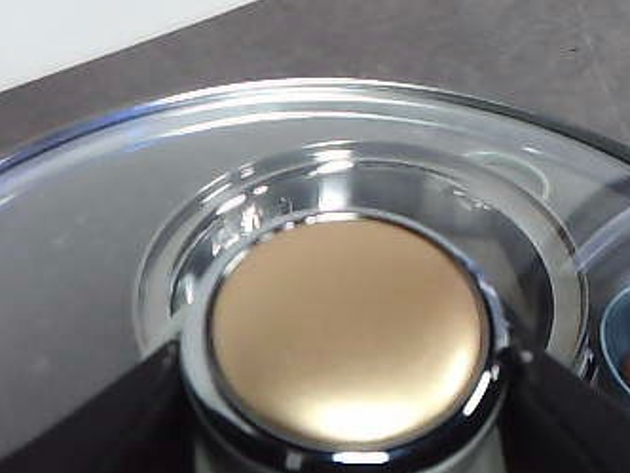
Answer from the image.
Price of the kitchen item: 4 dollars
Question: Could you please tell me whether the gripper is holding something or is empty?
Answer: The gripper appears to be holding a round object between its fingers.

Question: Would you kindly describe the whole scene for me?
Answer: Two dark gripper fingers reach in from the bottom corners around a round, gold-coloured piece with a shiny silver rim. Behind it is a wide, see-through circular object over a grey surface. Part of a bluish round item shows at the right edge, and a white area fills the top left corner.

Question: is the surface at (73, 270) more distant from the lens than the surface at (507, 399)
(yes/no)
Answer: Yes.

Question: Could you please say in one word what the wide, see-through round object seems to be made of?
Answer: Glass

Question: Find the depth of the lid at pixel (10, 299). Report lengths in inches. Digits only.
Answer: 7.6

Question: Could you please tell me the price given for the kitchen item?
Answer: 4 dollars

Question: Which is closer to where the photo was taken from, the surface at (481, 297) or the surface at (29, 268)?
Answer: surface at (481, 297)

